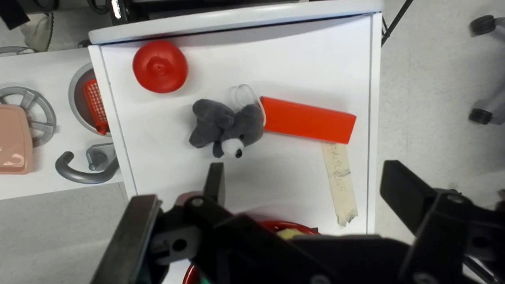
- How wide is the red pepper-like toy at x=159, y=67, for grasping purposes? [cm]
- 3.9 centimeters
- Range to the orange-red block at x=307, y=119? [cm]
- 26.6 centimeters
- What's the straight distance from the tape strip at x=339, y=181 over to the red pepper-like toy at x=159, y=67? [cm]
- 20.8 centimeters
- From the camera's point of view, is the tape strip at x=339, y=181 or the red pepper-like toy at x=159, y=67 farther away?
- the tape strip
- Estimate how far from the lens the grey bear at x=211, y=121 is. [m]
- 0.240 meters
